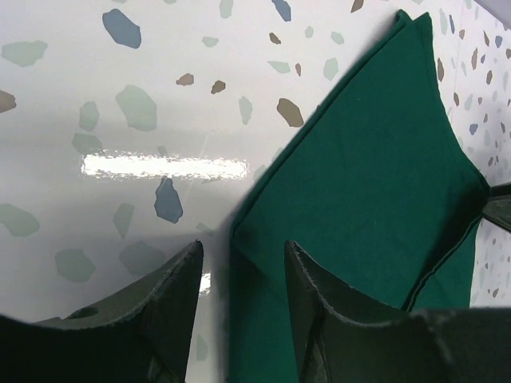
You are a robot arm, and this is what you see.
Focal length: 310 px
Fingertips to the green cloth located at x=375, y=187: how far?
a. 26.5 cm
b. 12.2 cm
b.
